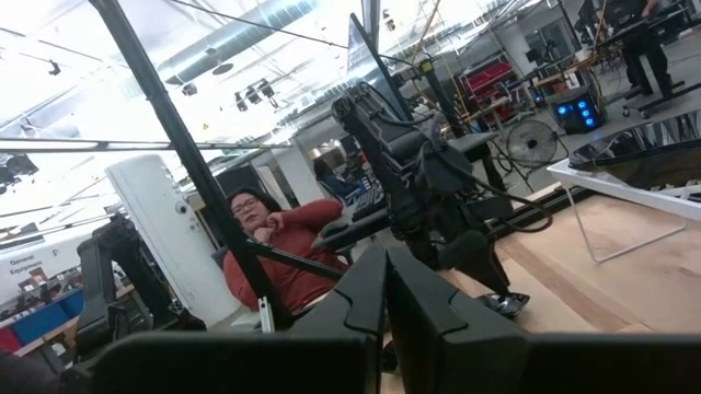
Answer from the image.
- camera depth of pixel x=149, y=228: 339 cm
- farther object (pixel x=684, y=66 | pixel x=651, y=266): pixel x=684, y=66
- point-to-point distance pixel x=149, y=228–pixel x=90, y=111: 126 cm
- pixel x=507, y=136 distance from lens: 338 cm
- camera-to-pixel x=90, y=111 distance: 341 cm
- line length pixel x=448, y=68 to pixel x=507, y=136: 145 cm
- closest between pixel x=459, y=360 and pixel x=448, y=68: pixel x=459, y=360
